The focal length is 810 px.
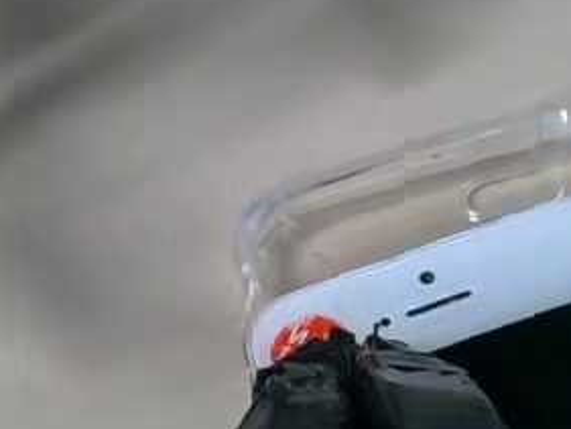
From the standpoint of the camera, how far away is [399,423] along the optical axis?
7.0 cm

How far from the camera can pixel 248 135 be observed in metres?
0.157

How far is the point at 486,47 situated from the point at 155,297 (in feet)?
0.261

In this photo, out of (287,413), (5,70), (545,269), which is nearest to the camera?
(287,413)

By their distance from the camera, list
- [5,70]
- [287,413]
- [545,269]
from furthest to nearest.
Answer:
[5,70], [545,269], [287,413]

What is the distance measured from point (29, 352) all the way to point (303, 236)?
53 mm

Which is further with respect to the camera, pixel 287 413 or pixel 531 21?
pixel 531 21

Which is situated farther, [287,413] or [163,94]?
[163,94]

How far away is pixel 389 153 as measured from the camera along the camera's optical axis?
15.1cm

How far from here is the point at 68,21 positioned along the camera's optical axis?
6.89 inches

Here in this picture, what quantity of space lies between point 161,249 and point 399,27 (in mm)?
65

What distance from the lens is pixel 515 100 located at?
0.153 metres

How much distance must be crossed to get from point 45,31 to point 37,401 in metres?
0.082

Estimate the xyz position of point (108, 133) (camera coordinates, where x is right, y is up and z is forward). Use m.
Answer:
(-0.035, 0.016, 0.160)

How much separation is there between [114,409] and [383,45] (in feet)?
0.285

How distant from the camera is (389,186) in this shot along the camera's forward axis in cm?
14.8

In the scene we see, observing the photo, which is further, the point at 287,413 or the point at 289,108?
the point at 289,108

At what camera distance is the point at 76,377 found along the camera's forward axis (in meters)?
0.137

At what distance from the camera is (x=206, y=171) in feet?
0.506

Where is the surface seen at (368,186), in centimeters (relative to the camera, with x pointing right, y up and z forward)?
(1.5, 0.5, 14.9)

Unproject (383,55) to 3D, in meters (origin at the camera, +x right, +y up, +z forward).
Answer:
(0.019, 0.031, 0.162)

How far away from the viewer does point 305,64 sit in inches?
6.41

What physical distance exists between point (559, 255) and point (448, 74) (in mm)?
44
